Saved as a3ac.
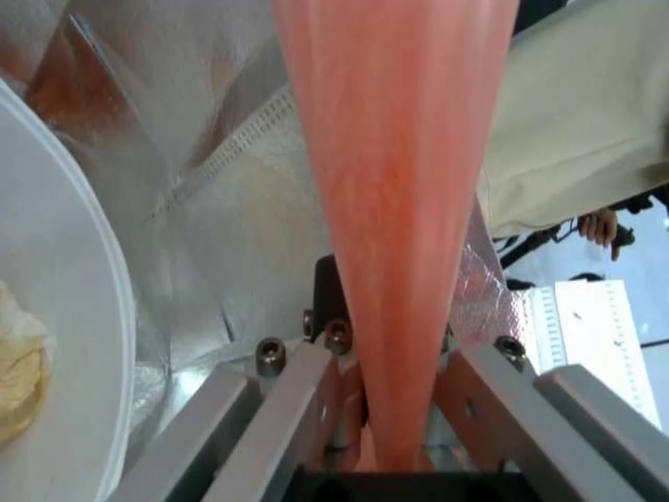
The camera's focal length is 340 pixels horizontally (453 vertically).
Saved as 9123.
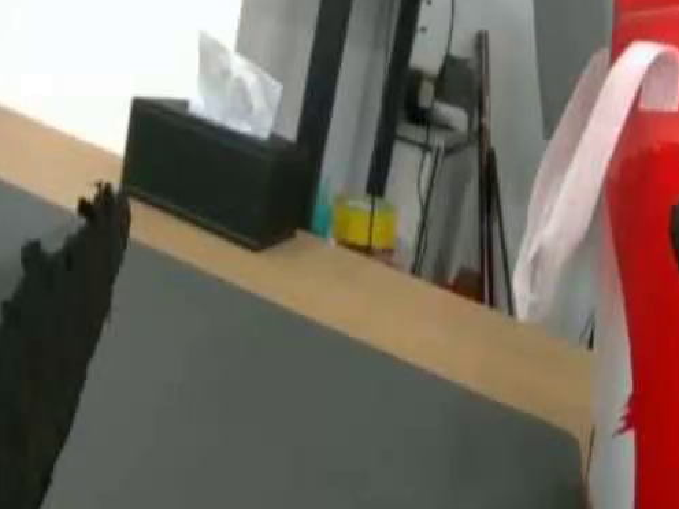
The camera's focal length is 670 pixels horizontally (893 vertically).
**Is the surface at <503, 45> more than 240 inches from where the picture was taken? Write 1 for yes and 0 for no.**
0

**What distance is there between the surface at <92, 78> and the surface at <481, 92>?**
The segment joining the surface at <92, 78> and the surface at <481, 92> has a length of 80.1 inches.

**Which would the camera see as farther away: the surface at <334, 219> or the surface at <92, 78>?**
Given the surface at <334, 219> and the surface at <92, 78>, the farther one from the lens is the surface at <334, 219>.

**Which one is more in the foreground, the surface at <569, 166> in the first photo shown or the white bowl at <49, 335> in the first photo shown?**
Of the two, the surface at <569, 166> in the first photo shown and the white bowl at <49, 335> in the first photo shown, the one nearest the camera is the white bowl at <49, 335> in the first photo shown.

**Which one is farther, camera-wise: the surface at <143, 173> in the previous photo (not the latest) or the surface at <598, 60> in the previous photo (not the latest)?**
Of the surface at <143, 173> in the previous photo (not the latest) and the surface at <598, 60> in the previous photo (not the latest), the one with the larger depth is the surface at <598, 60> in the previous photo (not the latest).

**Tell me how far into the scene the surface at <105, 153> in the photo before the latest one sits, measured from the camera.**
The camera is separated from the surface at <105, 153> in the photo before the latest one by 10.0 inches.

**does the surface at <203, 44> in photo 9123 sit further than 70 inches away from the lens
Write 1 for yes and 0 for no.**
0

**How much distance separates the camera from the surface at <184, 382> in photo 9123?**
The surface at <184, 382> in photo 9123 has a depth from the camera of 19.4 inches.

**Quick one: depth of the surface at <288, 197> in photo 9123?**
The distance from the camera to the surface at <288, 197> in photo 9123 comes out to 36.3 inches.

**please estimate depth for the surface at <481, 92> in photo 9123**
The estimated depth of the surface at <481, 92> in photo 9123 from the camera is 109.4 inches.

